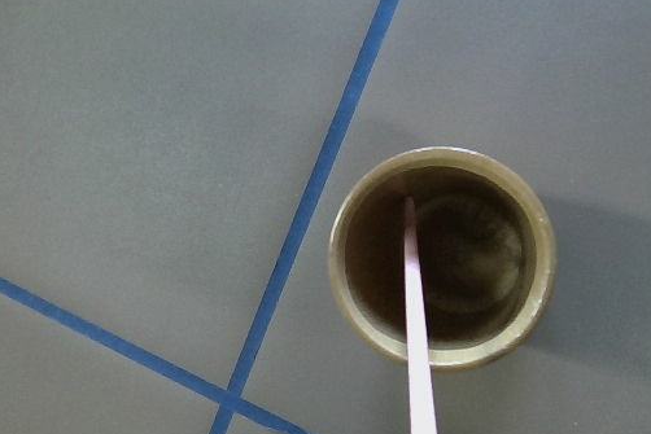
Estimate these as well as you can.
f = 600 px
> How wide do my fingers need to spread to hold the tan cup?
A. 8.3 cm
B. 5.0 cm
A.
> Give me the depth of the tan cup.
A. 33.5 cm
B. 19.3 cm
A.
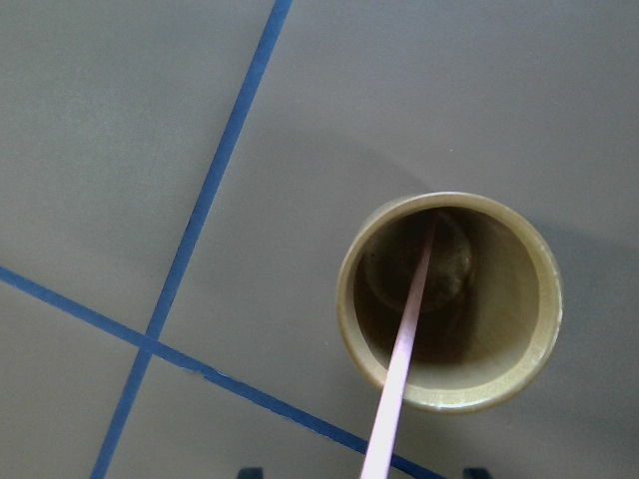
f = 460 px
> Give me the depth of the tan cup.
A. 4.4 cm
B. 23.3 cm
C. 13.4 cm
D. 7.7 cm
B.
